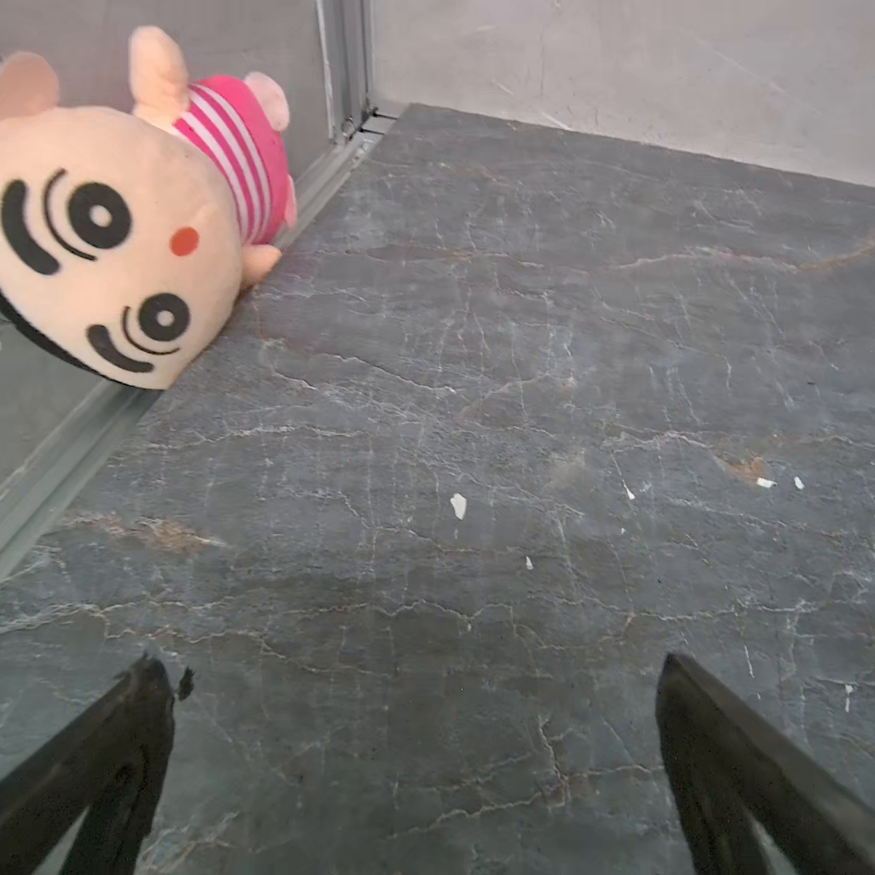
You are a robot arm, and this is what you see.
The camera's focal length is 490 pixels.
How far forward must the end effector still travel before its fingertips draw level with the plush?
Answer:
About 5.9 in.
to point at the plush how must the gripper move in left right and up down
Answer:
Left by 4.7 in; up by 2.6 in.
